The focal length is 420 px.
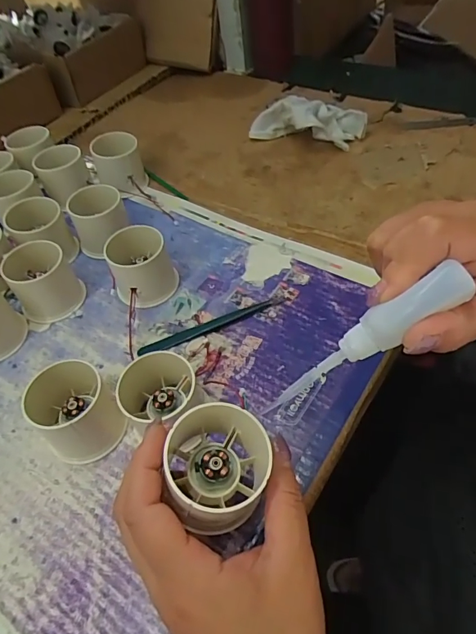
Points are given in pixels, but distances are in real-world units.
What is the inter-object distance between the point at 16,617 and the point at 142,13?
0.757 meters

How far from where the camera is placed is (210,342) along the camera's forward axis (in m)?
0.343

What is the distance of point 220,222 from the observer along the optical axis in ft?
1.441

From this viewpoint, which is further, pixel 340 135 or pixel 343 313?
pixel 340 135

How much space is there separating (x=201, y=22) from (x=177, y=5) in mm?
40

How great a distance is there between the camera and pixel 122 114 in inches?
23.73

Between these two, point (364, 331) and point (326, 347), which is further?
point (326, 347)

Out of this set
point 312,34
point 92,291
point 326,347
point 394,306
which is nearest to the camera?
point 394,306

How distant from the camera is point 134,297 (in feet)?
1.197

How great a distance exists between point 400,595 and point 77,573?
0.216 meters

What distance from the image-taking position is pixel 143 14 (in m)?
0.650

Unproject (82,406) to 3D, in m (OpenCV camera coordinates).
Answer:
(-0.105, 0.061, 0.287)

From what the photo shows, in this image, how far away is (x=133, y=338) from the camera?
13.87 inches

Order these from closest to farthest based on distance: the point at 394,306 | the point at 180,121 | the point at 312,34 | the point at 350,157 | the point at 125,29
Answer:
the point at 394,306 < the point at 350,157 < the point at 180,121 < the point at 125,29 < the point at 312,34

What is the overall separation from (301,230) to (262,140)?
179 millimetres

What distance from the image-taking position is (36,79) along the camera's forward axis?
56.3 centimetres

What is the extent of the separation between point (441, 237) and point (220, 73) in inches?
24.16

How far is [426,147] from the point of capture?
1.602ft

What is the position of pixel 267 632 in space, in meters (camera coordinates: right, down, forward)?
(0.012, 0.132, 0.177)

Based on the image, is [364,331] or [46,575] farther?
[46,575]

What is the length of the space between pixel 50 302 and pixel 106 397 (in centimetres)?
11.4

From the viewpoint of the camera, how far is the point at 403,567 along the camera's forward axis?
0.996 feet

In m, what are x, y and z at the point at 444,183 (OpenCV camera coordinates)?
(0.215, -0.139, 0.440)
